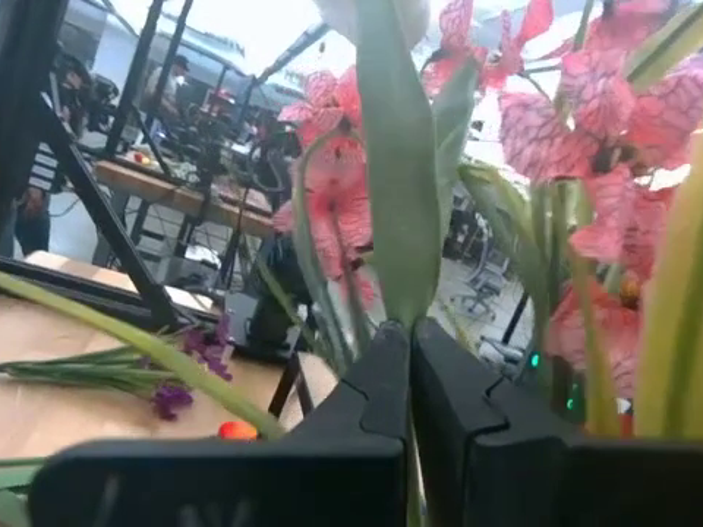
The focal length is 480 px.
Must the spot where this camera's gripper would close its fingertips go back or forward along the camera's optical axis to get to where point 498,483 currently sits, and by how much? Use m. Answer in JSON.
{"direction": "back", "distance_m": 0.056}

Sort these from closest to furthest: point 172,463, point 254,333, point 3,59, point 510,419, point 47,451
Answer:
point 172,463 < point 510,419 < point 47,451 < point 3,59 < point 254,333

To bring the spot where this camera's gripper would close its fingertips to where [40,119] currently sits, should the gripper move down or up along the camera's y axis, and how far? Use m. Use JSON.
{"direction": "up", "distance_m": 0.178}

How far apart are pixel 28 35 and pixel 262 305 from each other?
406 mm

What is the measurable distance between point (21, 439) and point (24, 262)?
0.33 meters

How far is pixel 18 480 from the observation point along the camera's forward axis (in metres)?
0.32

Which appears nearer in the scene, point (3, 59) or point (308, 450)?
point (308, 450)

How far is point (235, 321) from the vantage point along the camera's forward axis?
67.0 centimetres

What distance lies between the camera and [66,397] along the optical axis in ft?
1.40

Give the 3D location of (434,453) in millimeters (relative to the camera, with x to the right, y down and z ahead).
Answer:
(14, 32, 78)

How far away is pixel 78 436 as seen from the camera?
38.6 cm

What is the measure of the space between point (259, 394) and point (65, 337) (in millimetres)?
223

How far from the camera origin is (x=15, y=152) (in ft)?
1.72

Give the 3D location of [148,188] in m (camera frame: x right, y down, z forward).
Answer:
(-0.717, -0.267, 1.674)

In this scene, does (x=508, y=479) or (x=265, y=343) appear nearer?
(x=508, y=479)

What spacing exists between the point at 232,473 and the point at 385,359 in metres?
0.05

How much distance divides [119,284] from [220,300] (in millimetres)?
144

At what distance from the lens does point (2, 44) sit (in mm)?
492

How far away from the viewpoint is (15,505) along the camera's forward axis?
0.30 metres

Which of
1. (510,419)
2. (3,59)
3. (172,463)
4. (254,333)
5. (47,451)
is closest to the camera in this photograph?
(172,463)

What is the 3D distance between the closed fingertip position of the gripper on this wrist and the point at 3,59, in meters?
0.59

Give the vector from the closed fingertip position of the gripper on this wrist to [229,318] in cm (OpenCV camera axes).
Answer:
(-18.6, 6.0, 56.3)

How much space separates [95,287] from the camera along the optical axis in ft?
2.04

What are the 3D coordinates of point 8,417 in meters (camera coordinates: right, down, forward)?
(-0.273, 0.123, 0.377)

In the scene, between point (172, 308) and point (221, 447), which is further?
point (172, 308)

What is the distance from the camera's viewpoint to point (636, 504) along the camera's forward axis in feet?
0.11

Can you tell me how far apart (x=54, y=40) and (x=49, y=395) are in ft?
1.22
